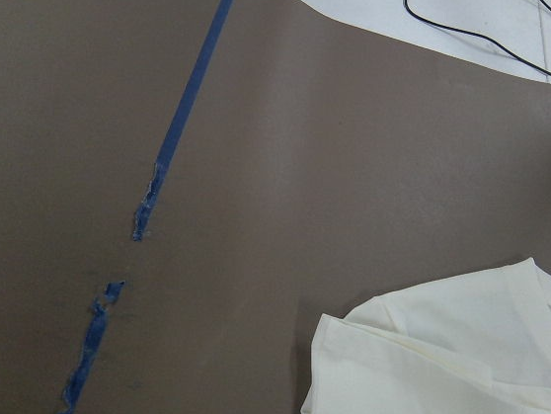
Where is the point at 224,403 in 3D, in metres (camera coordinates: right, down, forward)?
(-0.029, 0.113, 0.263)

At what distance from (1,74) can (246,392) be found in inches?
11.02

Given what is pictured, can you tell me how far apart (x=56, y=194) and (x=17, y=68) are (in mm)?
110

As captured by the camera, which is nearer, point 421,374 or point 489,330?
point 421,374

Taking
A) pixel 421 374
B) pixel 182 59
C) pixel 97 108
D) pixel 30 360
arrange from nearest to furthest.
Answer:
pixel 30 360, pixel 421 374, pixel 97 108, pixel 182 59

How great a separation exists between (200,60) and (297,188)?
0.442ft

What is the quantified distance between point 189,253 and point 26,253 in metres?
0.10

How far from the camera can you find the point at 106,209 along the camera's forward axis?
0.30 m

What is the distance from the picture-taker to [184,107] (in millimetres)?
352

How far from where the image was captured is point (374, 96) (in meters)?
0.39

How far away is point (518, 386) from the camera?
0.977 feet

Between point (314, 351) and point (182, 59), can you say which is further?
point (182, 59)

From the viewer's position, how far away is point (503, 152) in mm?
389

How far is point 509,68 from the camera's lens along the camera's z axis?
1.954 ft

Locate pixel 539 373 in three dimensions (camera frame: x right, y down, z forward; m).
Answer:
(0.180, 0.114, 0.304)

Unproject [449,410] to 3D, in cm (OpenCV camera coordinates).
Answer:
(10.9, 12.8, 28.3)

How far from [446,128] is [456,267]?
0.13 meters

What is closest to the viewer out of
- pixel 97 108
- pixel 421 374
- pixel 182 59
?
pixel 421 374

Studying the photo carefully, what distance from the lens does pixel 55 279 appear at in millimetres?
279

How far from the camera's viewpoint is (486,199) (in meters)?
0.36

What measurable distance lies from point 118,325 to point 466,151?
0.983ft

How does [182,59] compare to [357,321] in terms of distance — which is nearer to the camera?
[357,321]

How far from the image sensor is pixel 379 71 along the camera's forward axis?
0.41 m
